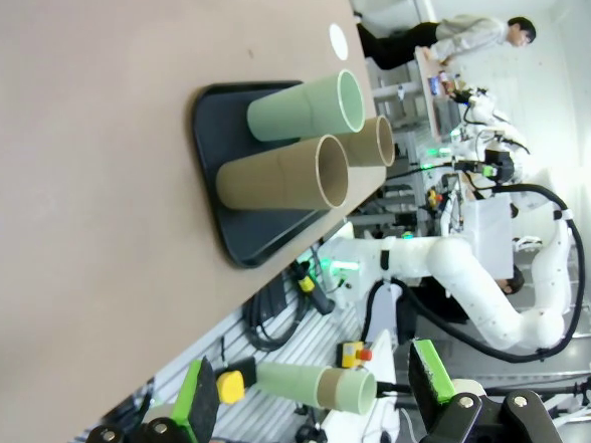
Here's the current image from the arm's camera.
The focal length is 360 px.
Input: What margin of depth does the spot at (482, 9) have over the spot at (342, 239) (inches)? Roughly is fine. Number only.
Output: 88
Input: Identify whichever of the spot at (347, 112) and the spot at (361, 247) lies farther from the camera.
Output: spot at (361, 247)
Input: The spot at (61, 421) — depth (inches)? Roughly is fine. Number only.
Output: 10
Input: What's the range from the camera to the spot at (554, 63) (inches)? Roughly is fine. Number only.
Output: 143
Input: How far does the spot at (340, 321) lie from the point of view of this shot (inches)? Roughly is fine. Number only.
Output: 43
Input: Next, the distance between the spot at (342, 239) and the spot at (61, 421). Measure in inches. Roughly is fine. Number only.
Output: 35
